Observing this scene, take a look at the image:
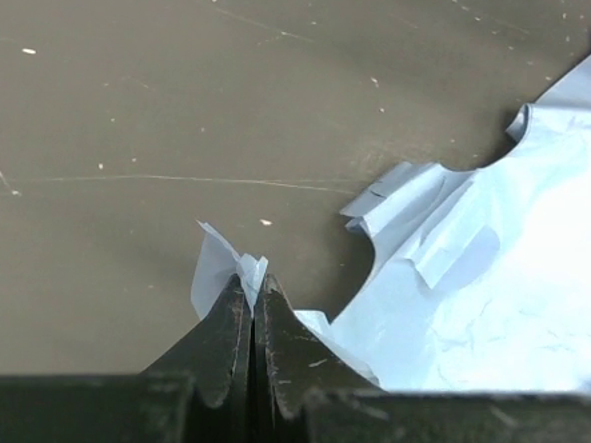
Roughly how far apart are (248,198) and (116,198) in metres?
0.08

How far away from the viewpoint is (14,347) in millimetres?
292

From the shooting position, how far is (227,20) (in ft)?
1.09

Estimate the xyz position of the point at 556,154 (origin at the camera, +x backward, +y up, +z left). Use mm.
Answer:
(-337, 42, -162)

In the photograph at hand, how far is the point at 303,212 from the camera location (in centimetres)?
31.8

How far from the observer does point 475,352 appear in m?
0.32

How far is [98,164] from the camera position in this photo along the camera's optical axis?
31.1 centimetres

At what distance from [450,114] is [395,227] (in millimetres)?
82

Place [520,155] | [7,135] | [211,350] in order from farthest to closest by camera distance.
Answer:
[520,155] → [7,135] → [211,350]

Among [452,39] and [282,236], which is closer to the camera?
[282,236]

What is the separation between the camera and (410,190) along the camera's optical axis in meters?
0.32

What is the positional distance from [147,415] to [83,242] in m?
0.30

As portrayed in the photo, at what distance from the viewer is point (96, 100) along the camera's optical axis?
31.7 centimetres

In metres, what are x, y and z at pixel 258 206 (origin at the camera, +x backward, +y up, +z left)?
(-0.317, 0.009, 0.023)

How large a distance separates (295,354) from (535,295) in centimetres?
27.6

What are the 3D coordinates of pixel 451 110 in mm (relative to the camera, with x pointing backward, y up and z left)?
(-336, 70, -97)

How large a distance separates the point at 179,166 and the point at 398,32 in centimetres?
16.4

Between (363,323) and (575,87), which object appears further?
(575,87)

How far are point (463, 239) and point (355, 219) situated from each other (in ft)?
0.22

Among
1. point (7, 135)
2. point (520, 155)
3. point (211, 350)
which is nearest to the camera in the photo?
point (211, 350)

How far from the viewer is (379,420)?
0.03 meters

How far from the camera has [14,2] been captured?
1.053ft

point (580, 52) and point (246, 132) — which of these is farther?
point (580, 52)
